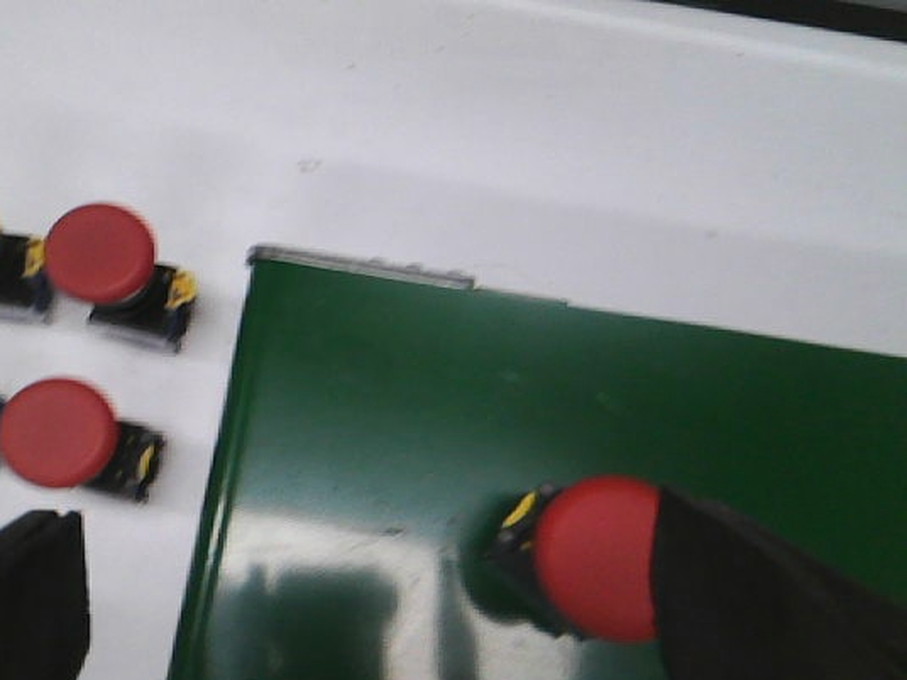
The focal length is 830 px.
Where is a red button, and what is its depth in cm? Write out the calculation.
Position in the image: (58, 430)
Opposite edges: (58, 379), (58, 486)
Size in the image = 486 − 379 = 107 px
Actual size ≈ 3.4 cm
Depth = focal length × actual size ÷ size in the image = 830 × 3.4 ÷ 107 = 26.4 cm
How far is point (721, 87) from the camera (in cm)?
38.9
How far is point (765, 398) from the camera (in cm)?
27.9
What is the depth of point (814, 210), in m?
0.371
